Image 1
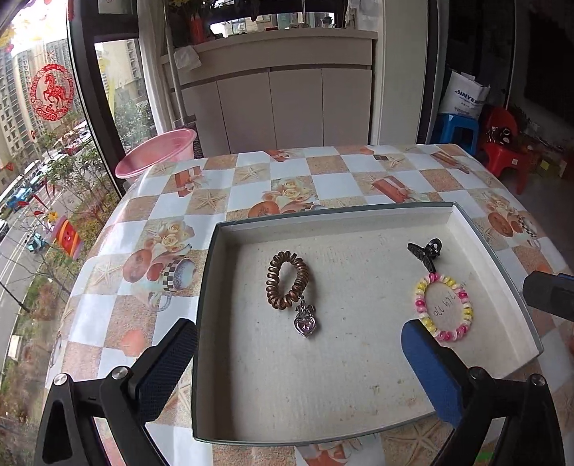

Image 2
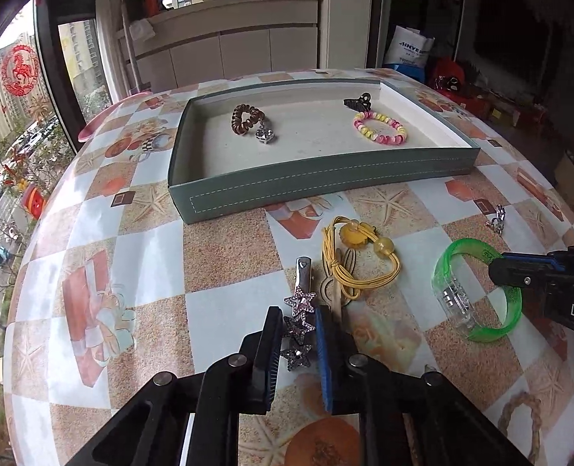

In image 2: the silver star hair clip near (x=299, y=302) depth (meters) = 0.126
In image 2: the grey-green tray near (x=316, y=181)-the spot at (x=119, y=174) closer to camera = grey-green tray near (x=316, y=181)
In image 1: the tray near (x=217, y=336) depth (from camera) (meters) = 0.193
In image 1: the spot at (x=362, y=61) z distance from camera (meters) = 1.077
